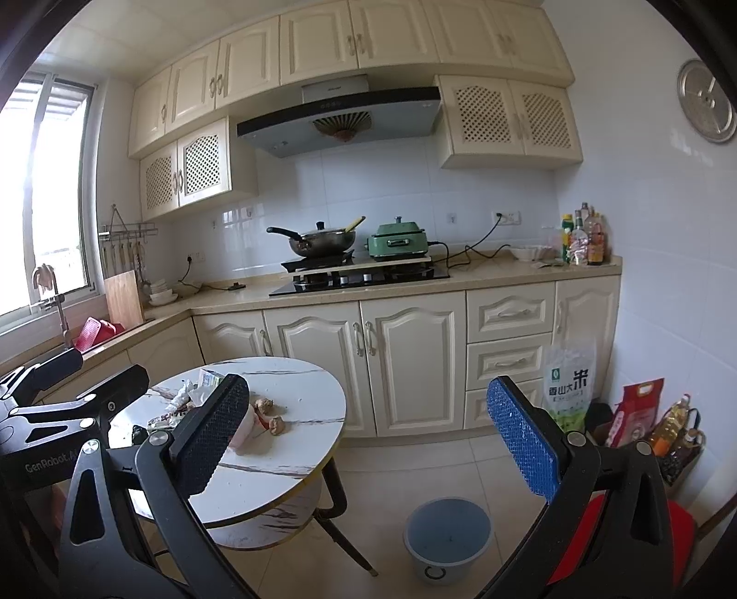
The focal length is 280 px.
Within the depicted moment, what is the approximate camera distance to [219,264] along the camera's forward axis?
5.476 feet

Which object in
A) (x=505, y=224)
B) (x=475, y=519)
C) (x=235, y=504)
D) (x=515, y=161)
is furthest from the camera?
(x=505, y=224)

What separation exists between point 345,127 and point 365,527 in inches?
66.88

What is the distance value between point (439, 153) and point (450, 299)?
2.711 feet

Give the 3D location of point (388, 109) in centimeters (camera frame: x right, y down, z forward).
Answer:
(9.3, -78.3, 100.3)

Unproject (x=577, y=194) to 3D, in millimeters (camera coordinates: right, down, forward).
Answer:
(1134, -553, 1143)

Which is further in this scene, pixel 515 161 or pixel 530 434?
pixel 515 161

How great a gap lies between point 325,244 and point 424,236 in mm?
418

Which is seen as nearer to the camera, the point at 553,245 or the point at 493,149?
the point at 493,149

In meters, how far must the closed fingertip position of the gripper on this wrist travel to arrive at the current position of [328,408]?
0.41

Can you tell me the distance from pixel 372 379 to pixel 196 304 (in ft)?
3.04

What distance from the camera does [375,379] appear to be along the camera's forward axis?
115.3cm

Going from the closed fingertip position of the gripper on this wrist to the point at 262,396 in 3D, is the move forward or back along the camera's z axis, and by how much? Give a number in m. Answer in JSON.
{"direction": "forward", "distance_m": 0.425}

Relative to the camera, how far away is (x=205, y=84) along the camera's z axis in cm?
100.3

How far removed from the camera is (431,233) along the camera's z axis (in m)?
1.51

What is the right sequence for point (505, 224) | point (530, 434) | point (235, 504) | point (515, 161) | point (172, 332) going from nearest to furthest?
1. point (530, 434)
2. point (235, 504)
3. point (172, 332)
4. point (515, 161)
5. point (505, 224)

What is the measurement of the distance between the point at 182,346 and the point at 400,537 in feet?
3.96

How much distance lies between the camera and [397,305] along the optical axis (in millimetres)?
1066

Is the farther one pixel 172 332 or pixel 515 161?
pixel 515 161

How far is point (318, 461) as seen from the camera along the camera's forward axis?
14.24 inches

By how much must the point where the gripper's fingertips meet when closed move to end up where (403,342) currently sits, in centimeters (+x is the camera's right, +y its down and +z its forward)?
(14.2, 14.0, 97.2)

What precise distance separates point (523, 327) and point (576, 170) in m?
0.94

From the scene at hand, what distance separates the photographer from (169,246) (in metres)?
1.59

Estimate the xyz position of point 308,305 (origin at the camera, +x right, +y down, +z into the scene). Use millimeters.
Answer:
(-226, 31, 1097)

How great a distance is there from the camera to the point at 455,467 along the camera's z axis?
3.460 ft

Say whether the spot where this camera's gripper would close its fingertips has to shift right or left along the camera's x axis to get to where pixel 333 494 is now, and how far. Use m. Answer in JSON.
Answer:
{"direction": "left", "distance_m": 0.064}

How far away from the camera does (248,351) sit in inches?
46.33
